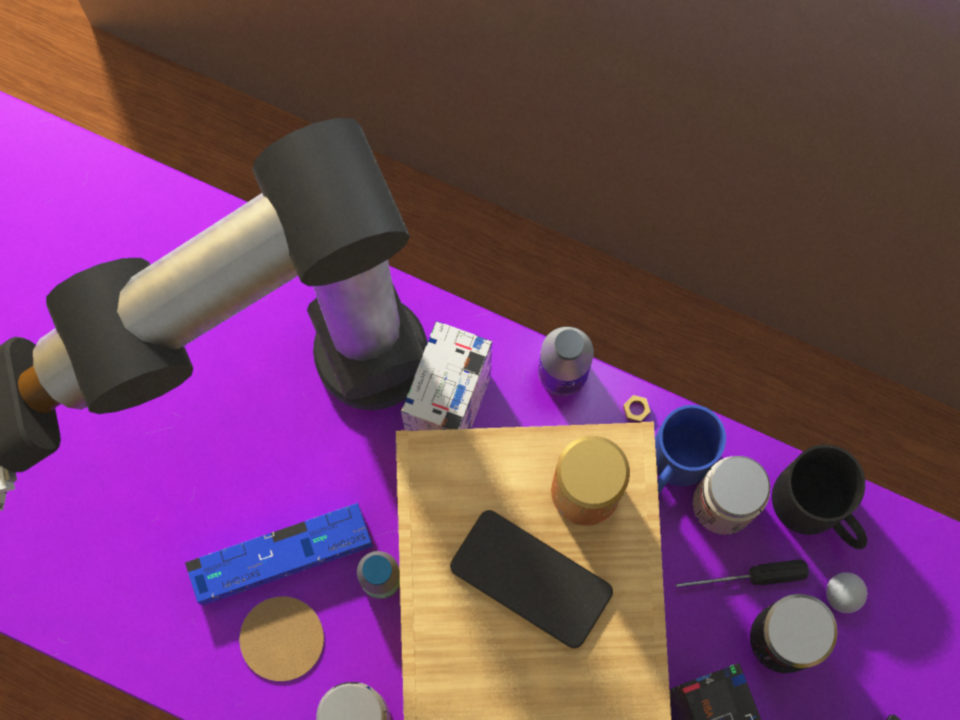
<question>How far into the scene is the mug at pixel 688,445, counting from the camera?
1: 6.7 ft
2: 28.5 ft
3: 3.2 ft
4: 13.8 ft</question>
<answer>1</answer>
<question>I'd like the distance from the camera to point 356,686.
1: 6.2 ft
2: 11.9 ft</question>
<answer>1</answer>
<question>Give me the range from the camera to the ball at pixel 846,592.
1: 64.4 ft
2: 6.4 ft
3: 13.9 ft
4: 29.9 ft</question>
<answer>2</answer>
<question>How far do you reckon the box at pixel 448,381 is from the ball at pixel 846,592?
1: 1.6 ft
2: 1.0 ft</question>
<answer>1</answer>
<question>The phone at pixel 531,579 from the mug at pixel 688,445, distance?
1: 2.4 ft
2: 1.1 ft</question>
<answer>2</answer>
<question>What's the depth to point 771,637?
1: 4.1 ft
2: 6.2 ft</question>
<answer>2</answer>
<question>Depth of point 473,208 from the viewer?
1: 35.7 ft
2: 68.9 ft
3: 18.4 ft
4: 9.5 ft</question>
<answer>4</answer>
